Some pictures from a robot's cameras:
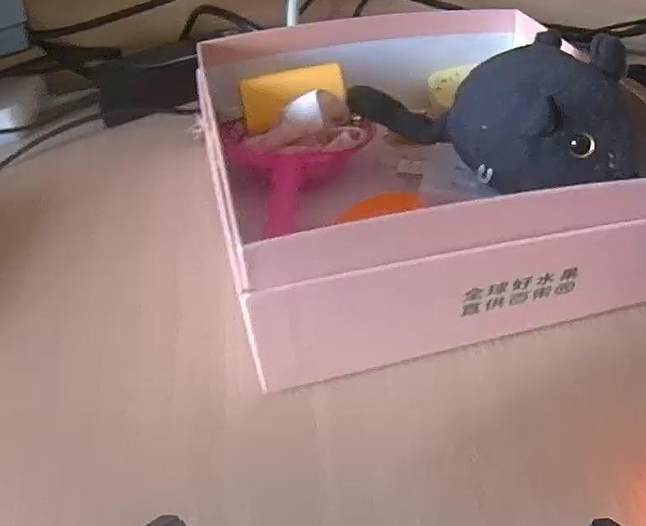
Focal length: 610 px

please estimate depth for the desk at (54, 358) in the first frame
24.7 centimetres.
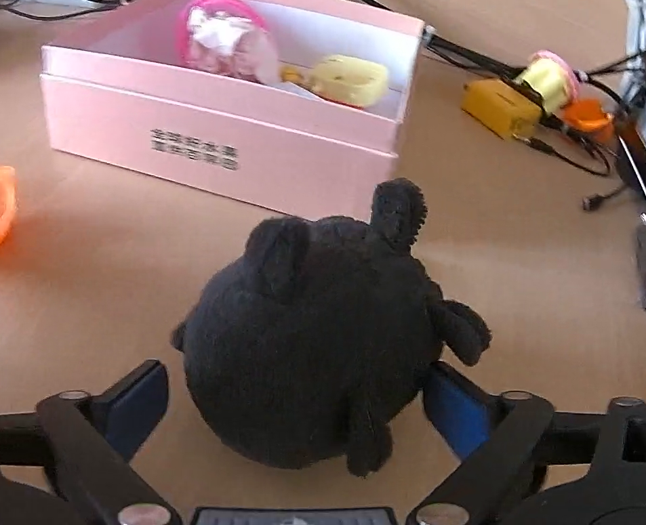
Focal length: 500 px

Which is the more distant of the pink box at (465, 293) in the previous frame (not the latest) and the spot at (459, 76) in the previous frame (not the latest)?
The spot at (459, 76) in the previous frame (not the latest).
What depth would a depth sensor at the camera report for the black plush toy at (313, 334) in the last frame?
11.3 centimetres.
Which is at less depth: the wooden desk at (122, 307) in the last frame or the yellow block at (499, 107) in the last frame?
The wooden desk.
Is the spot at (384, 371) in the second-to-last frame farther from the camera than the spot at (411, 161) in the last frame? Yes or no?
No.
